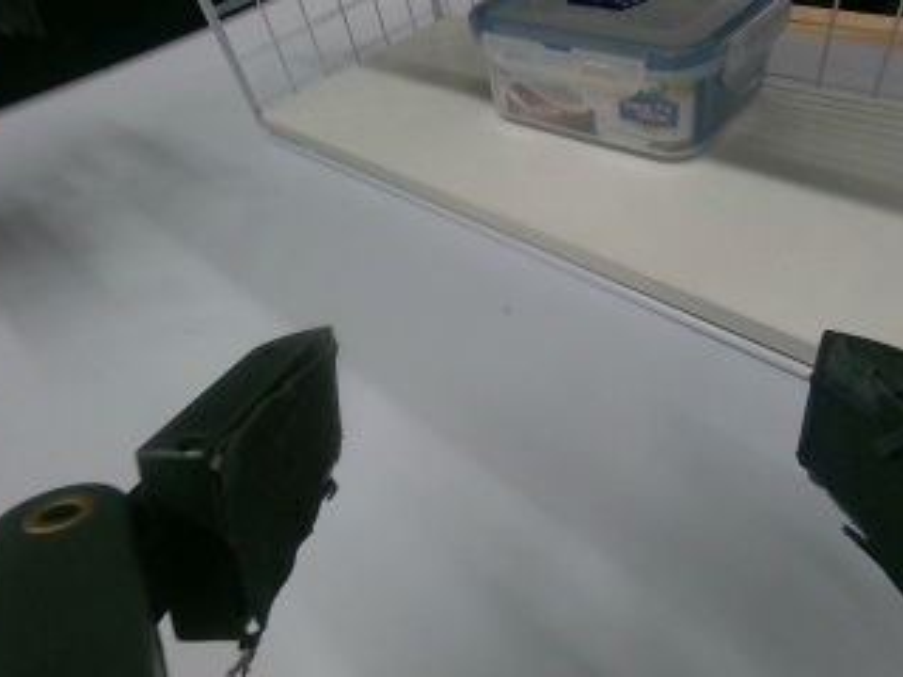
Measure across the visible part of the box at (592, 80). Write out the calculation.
Real size ≈ 12.1 cm
Opposite edges: (492, 80), (760, 80)
Apparent size = 760 − 492 = 268 px
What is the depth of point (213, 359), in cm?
24.0
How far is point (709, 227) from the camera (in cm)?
23.0
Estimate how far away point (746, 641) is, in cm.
14.5
